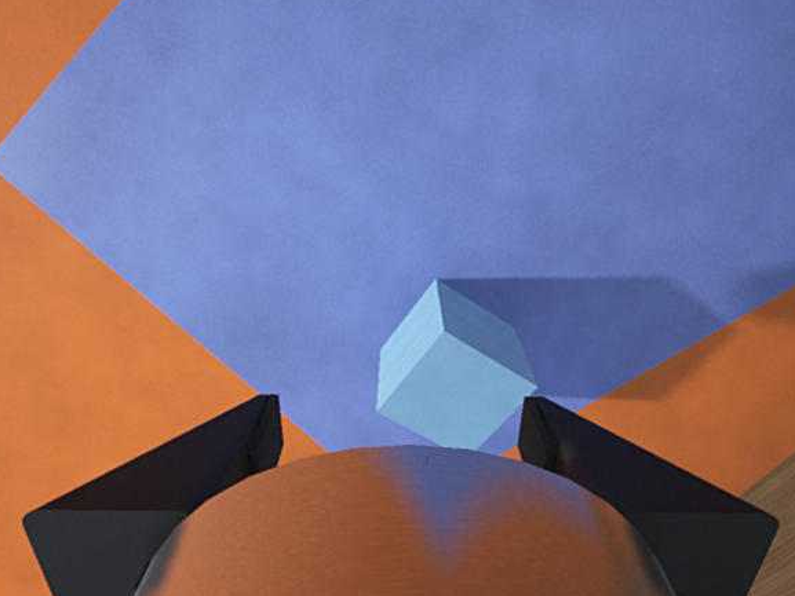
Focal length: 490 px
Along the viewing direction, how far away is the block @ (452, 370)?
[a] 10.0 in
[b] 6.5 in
b
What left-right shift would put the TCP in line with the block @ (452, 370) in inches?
right 0.7 in
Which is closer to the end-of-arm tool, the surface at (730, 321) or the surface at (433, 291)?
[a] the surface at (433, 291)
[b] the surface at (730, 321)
a
